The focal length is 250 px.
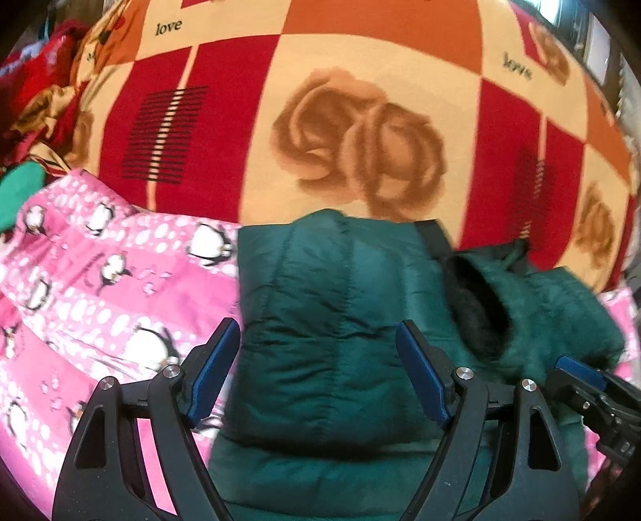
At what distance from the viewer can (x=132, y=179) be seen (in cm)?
25.8

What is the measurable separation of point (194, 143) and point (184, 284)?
0.175 m

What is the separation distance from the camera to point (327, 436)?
4.33 inches

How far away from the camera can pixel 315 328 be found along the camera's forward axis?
5.81 inches

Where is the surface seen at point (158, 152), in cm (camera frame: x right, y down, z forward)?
(-20.7, -14.4, 25.1)

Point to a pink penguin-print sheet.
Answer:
[100,289]

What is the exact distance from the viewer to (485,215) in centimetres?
25.6

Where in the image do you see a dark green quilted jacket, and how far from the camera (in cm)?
(327, 321), 15.3 cm

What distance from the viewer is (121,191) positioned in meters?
0.261

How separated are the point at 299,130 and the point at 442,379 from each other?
0.258 meters

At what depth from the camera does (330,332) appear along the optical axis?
0.486ft

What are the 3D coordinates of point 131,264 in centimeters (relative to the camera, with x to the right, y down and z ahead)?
(-18.9, 0.2, 20.1)

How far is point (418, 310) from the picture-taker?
17.3 centimetres

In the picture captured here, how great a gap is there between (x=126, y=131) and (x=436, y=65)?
1.393ft

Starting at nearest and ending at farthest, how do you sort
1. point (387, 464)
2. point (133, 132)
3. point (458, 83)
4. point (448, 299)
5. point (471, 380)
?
1. point (471, 380)
2. point (387, 464)
3. point (448, 299)
4. point (458, 83)
5. point (133, 132)

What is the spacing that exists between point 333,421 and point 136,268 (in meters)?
0.222

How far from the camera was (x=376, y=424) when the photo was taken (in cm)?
11.3

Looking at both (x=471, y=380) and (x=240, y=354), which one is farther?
(x=240, y=354)

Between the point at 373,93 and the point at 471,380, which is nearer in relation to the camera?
the point at 471,380
